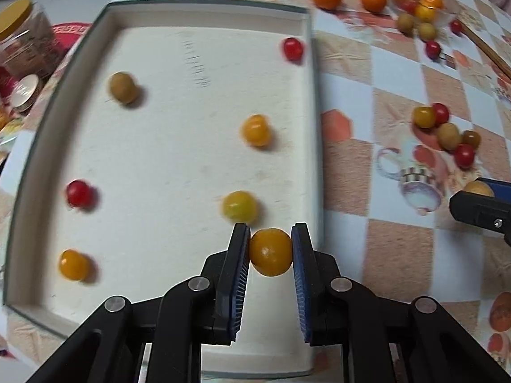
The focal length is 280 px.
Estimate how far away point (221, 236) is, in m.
0.175
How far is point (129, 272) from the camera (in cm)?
15.6
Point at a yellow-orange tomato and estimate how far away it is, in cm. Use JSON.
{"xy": [271, 253], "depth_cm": 11.1}
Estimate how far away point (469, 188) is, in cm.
14.6
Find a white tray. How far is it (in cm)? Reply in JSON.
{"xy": [316, 123], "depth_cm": 18.4}
